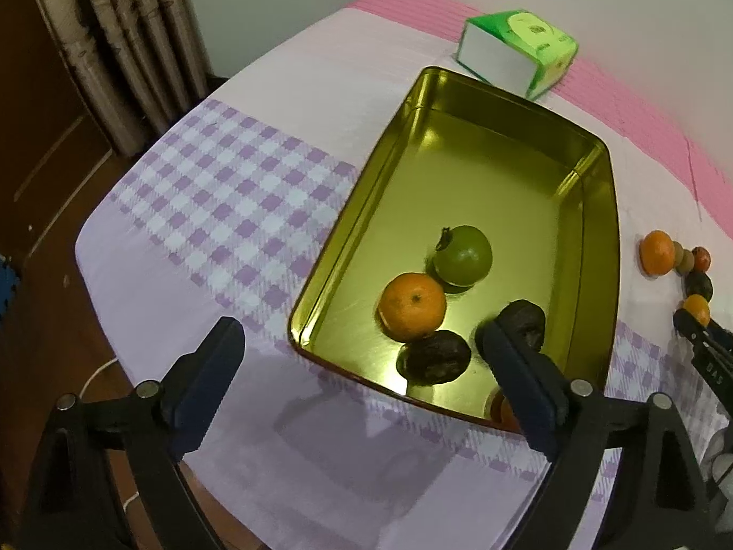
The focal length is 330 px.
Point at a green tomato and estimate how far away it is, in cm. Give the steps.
Position in the image: (463, 255)
Edges: (455, 285), (472, 226)
Size in pixels = sqrt((472 - 455)**2 + (285 - 226)**2) = 61 px
Actual size ~ 3.7 cm
Depth = focal length * actual size / size in pixels = 330 * 3.7 / 61 = 20.0 cm
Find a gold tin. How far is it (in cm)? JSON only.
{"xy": [472, 188], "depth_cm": 24.4}
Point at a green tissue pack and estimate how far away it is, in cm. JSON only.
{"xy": [518, 52], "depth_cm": 26.3}
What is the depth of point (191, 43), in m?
0.818
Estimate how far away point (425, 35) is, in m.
0.361
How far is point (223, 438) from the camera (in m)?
0.153
